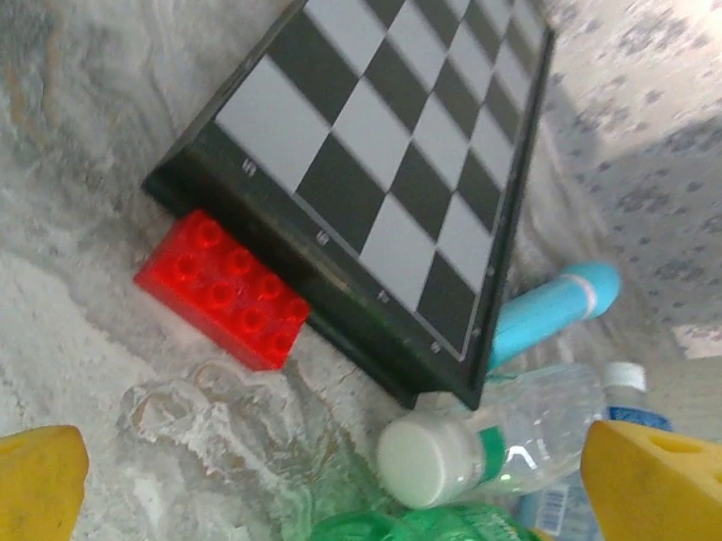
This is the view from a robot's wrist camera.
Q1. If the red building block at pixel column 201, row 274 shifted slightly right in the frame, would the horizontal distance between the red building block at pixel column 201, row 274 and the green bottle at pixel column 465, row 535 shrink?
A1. Yes

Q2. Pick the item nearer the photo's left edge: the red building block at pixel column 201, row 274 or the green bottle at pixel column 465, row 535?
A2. The red building block

